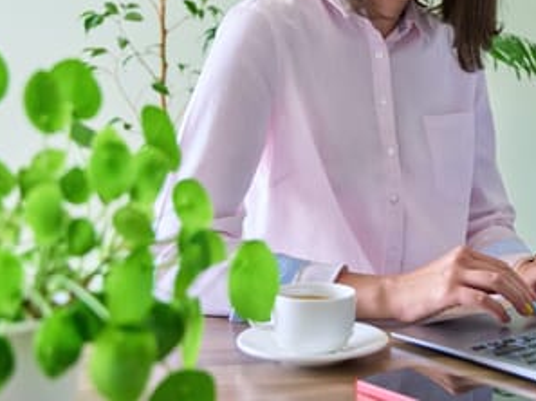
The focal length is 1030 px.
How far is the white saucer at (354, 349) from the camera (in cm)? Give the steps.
Edge pixels: (236, 347), (388, 342)
True span ≈ 14.5 cm
Span in the image = √((388 - 236)² + (347 - 342)²) = 152 px
Distance from the camera = focal length · true span / span in the image = 1030 · 14.5 / 152 = 98.3 cm
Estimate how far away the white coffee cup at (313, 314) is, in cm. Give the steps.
Edge pixels: (271, 318), (355, 318)
True span ≈ 7.8 cm
Span in the image = 355 - 271 = 84 px
Distance from the camera = focal length · true span / span in the image = 1030 · 7.8 / 84 = 95.6 cm
